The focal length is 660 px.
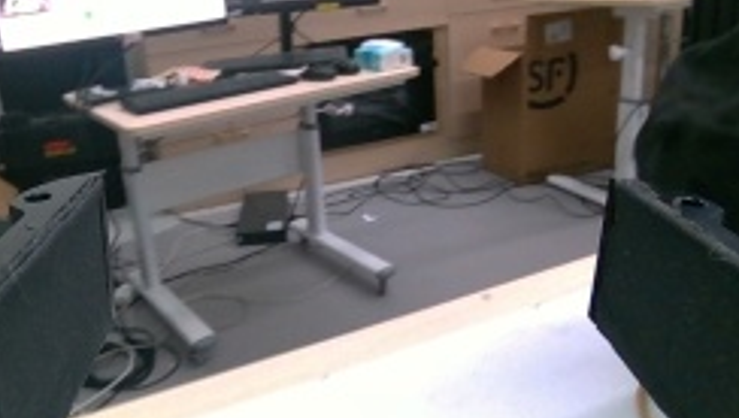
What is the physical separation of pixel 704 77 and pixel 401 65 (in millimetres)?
1362

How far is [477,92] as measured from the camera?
2.97 metres

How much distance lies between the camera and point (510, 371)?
0.50 metres

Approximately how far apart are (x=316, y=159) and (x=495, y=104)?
0.97 meters

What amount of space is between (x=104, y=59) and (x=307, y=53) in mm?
584

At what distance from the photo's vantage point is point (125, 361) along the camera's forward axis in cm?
160.0

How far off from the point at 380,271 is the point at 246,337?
42.2 cm

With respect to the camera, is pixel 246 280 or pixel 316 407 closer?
pixel 316 407

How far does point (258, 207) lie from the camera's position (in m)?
2.46

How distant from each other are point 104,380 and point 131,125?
63.5cm

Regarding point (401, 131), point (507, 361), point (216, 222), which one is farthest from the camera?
point (401, 131)

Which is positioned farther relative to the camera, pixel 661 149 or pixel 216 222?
pixel 216 222

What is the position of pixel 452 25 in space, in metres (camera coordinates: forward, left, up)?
(2.822, -0.344, 0.779)

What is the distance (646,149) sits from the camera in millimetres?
376

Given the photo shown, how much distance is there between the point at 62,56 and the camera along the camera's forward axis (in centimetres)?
255.8

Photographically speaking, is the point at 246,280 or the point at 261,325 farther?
the point at 246,280

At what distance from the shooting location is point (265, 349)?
1664 millimetres

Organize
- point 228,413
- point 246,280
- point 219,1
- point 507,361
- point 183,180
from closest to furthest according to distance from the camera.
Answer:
point 228,413, point 507,361, point 219,1, point 183,180, point 246,280

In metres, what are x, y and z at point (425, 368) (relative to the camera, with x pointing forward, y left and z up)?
(0.509, -0.040, -0.119)

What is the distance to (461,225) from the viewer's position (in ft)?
7.67

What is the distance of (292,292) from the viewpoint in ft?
6.38

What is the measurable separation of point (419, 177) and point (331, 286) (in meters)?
1.00

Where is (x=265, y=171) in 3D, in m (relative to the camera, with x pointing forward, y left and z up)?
(2.027, 0.329, 0.118)
